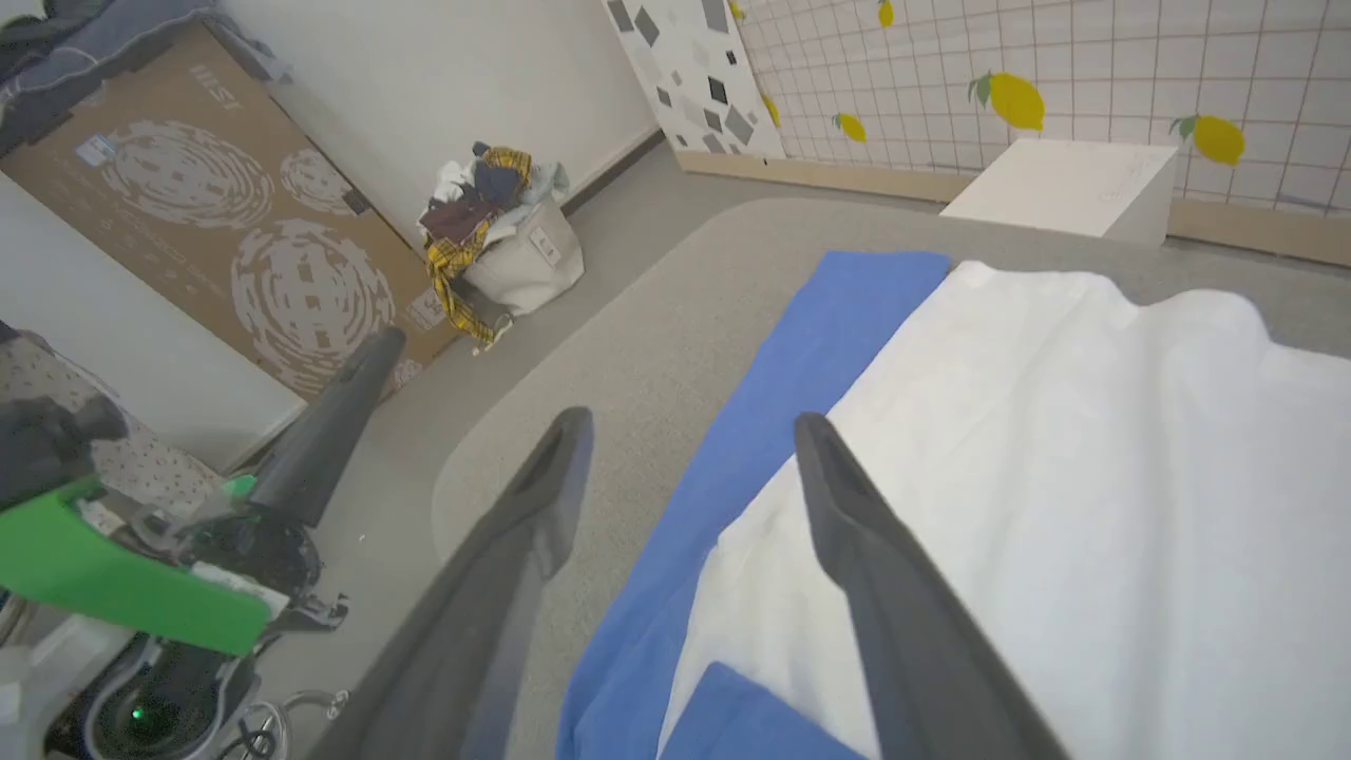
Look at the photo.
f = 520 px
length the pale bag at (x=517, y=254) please About 0.34 metres
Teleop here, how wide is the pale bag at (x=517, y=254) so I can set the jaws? About 0.24 metres
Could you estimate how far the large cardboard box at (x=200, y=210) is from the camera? About 1.33 metres
